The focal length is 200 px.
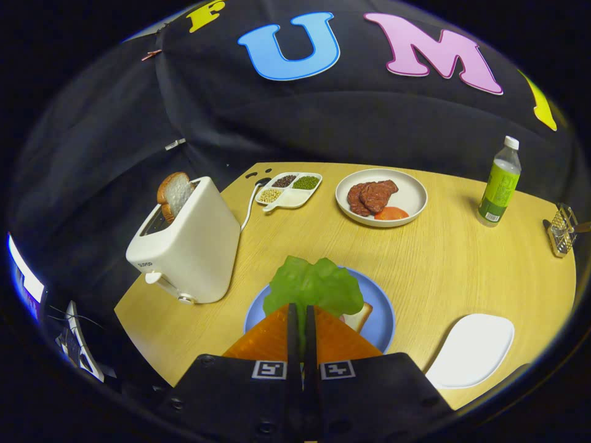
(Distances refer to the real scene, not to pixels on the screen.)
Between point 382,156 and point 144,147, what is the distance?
2.916 ft

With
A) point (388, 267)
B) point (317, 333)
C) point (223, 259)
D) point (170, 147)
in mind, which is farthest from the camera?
point (170, 147)

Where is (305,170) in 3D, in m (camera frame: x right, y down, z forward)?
(0.028, -0.181, 0.607)

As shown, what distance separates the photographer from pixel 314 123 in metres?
0.559

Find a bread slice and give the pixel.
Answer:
(359, 317)

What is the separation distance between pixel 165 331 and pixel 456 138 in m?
0.855

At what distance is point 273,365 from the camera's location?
0.061 meters

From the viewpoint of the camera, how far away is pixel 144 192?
0.643 metres

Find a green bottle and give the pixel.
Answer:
[499,183]

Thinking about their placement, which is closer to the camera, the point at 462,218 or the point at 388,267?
the point at 388,267

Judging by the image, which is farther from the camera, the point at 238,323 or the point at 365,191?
the point at 365,191

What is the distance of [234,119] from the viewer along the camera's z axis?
2.181 feet

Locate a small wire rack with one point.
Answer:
(562, 231)

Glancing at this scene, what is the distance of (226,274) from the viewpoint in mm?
314

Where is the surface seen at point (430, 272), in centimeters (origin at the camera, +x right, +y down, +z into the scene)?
(21.1, 9.1, 25.7)

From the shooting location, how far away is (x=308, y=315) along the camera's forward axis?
0.117m

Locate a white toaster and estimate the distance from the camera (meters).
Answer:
[188, 246], 0.244 meters

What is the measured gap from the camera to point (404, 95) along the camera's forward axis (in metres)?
0.368

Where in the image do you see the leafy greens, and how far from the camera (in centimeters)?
(313, 285), 15.0 centimeters

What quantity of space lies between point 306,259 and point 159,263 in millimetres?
233

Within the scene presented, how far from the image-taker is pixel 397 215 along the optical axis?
359 millimetres

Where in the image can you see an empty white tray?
(471, 351)

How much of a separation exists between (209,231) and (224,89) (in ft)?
2.161
